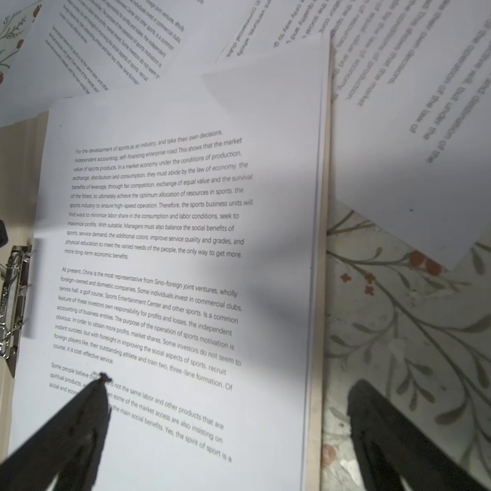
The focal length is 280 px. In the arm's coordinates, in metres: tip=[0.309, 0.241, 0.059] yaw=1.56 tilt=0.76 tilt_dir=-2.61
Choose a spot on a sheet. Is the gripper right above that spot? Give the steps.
Sheet: pixel (466, 82)
Where the gripper would land: (267, 364)
Error right in the image ≈ 0.089 m
Error up in the image ≈ 0.111 m
Image right, in the arm's axes = (cos(yaw), sin(yaw)) = (cos(1.56), sin(1.56)) = (0.011, 1.000)
Image up, in the arm's axes = (-sin(yaw), cos(yaw)) = (-1.000, 0.011)
Move = error right * image right + error up * image up = 0.089 * (0.011, 1.000) + 0.111 * (-1.000, 0.011) = (-0.110, 0.090) m
New position = tip + move = (0.309, 0.241) + (-0.110, 0.090) = (0.199, 0.331) m
Distance to move = sqrt((-0.110)^2 + 0.090^2) = 0.142 m
Lined up (within 0.02 m)? 0.142 >= 0.02, so no
